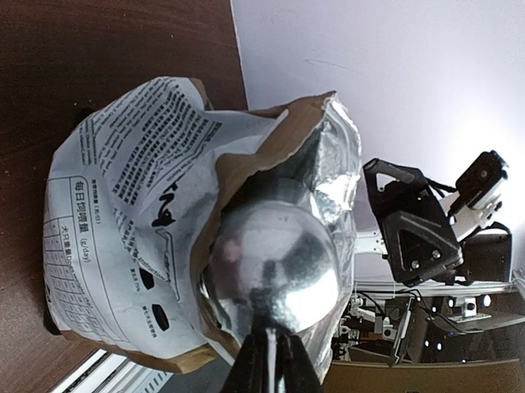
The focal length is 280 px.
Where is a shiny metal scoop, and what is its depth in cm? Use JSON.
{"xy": [271, 273], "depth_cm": 8.8}
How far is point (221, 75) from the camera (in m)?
0.540
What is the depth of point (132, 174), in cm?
15.3
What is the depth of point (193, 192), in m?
0.136
